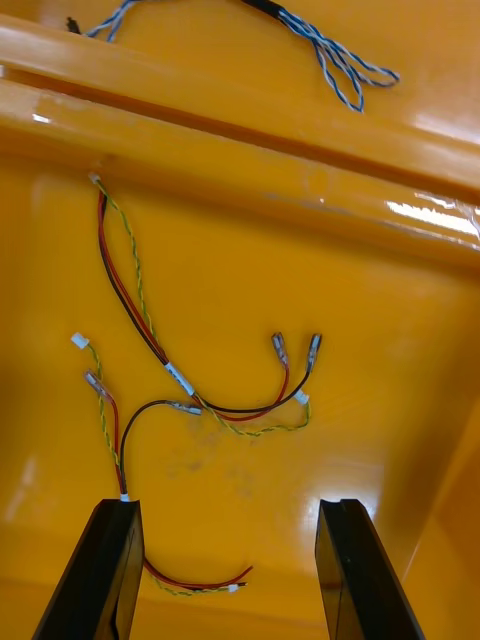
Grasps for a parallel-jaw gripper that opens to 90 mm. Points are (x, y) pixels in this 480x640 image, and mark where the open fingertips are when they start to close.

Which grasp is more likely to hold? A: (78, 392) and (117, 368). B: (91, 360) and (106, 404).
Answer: A

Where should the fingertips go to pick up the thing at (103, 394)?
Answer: [[79, 394], [118, 370]]

